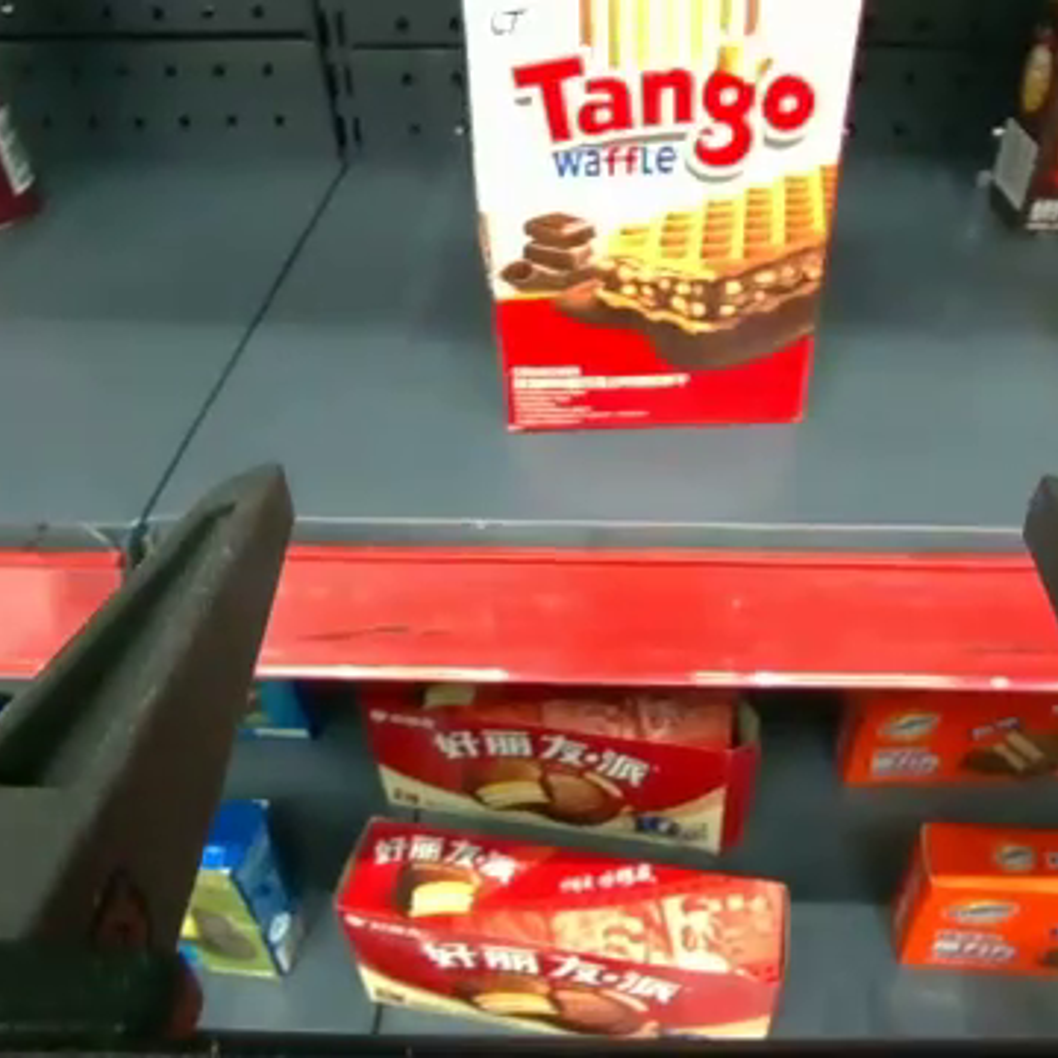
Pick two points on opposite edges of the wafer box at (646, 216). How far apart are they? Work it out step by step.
True size ≈ 10.9 cm
Edges: (480, 216), (830, 216)
Size in the image = 830 - 480 = 350 px
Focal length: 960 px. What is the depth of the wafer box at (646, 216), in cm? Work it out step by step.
Depth = focal length · true size / size in the image = 960 · 10.9 / 350 = 29.9 cm
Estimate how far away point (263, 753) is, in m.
0.719
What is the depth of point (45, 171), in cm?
49.1
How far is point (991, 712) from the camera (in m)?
0.658
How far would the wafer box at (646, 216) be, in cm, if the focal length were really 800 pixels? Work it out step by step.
Depth = focal length · true size / size in the image = 800 · 10.9 / 350 = 24.9 cm
